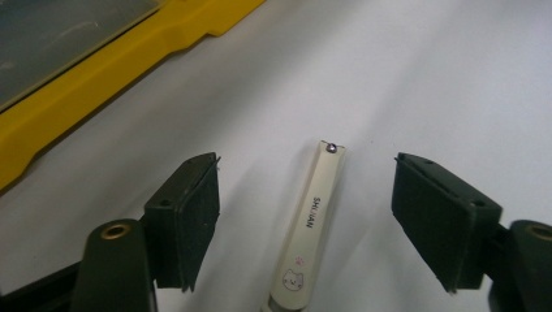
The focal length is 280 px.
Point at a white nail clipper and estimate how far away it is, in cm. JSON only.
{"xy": [293, 281], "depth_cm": 9.6}
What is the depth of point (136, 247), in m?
0.058
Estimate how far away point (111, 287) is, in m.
0.049
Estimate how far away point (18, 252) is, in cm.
10.9
